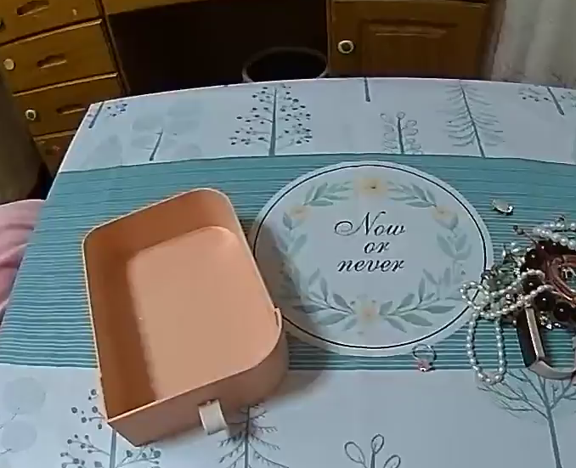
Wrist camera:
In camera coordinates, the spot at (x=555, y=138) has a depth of 51 cm.
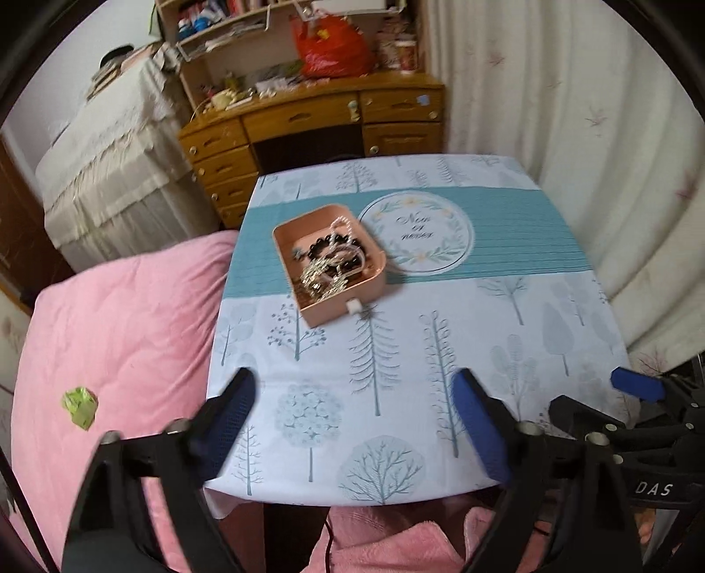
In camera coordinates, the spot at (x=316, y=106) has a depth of 88 cm.
